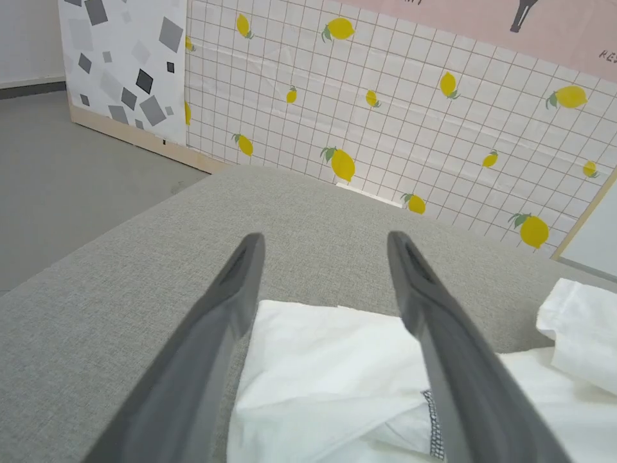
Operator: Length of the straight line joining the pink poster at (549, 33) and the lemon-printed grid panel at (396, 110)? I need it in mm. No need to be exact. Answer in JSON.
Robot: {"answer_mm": 375}
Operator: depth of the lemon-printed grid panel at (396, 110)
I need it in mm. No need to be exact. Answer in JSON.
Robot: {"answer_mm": 839}
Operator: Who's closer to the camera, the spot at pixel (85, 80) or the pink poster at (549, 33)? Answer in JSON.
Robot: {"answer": "pink poster at (549, 33)"}
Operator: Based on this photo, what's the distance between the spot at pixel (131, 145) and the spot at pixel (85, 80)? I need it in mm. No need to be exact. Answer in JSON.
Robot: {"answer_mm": 266}
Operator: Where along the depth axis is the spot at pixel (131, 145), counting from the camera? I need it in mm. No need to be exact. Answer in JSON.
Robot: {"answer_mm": 1222}
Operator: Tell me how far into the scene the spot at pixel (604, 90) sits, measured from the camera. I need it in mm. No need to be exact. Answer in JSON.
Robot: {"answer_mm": 669}
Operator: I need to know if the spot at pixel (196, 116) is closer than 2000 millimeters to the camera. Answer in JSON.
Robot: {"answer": true}
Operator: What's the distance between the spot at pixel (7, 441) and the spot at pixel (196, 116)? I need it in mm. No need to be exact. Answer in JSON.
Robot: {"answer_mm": 1041}
